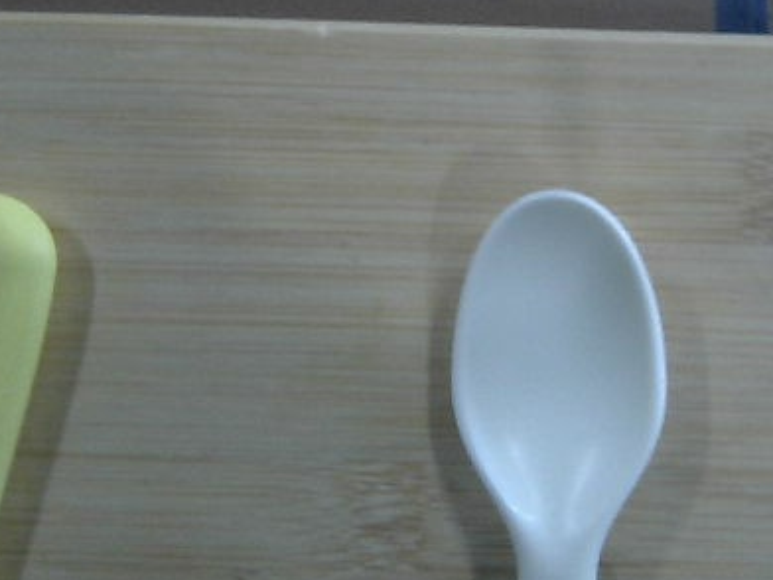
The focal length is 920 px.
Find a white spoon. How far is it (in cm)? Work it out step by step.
Location: (559, 352)
Edges: (454, 406), (663, 406)
Span in the image = 663 - 454 = 209 px
Actual span ~ 3.3 cm
Depth = focal length * actual span / span in the image = 920 * 3.3 / 209 = 14.5 cm
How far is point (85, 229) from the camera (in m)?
0.151
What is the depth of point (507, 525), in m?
0.143
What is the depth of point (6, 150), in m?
0.151
